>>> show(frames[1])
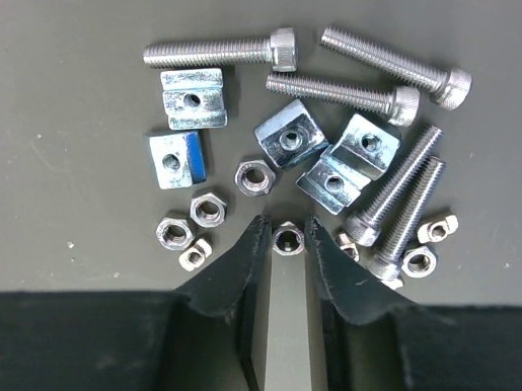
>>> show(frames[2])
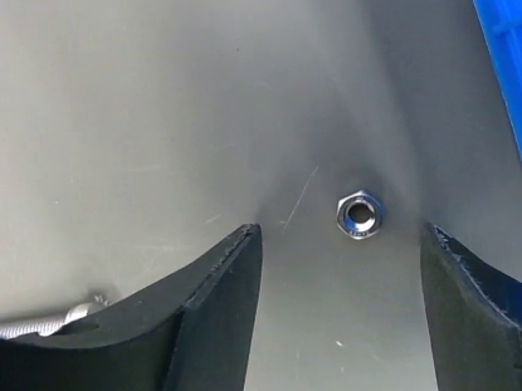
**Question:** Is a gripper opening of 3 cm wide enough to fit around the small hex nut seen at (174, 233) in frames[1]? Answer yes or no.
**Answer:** yes

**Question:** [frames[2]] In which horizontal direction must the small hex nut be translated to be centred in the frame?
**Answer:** left

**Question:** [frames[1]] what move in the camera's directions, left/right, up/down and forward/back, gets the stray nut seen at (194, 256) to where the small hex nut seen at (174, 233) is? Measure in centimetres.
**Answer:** left 0.8 cm, up 0.9 cm and back 0.1 cm

